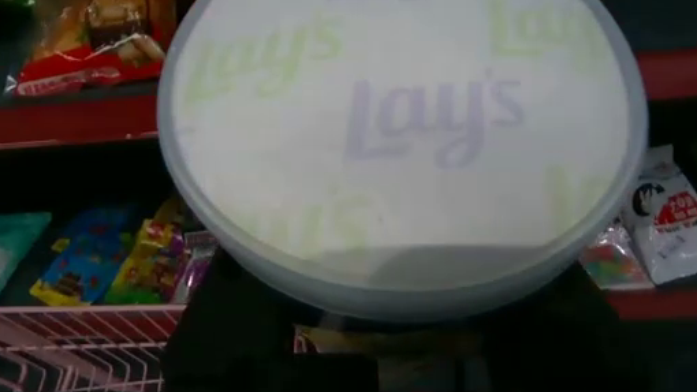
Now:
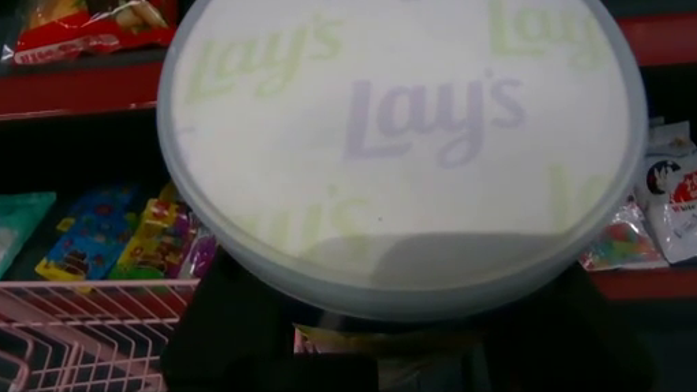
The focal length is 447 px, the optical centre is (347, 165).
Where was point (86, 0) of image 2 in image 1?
[89, 34]
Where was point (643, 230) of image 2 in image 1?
[629, 251]
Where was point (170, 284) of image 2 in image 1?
[163, 308]
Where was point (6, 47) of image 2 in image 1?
[9, 77]
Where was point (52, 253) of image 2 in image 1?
[47, 274]
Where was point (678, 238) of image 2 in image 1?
[663, 259]
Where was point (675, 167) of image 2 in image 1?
[660, 189]
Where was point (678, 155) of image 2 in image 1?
[662, 177]
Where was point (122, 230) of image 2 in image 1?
[117, 250]
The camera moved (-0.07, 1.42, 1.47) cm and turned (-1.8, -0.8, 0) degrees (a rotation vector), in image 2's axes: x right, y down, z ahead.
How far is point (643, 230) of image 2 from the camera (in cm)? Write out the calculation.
Same point in image 1: (629, 251)
Lens distortion: small
Corrected for the turn = (629, 251) rotated by (1.8, 0.8, 0) degrees = (636, 237)
Disparity in x = 636 - 643 = -7 px, too small to triangulate
Estimated depth ≈ 66.4 cm
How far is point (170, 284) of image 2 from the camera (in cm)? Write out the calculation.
Same point in image 1: (163, 308)
Lens distortion: small
Corrected for the turn = (163, 308) rotated by (1.8, 0.8, 0) degrees = (172, 292)
Disparity in y = 292 - 284 = 8 px, too small to triangulate
Estimated depth ≈ 44.9 cm
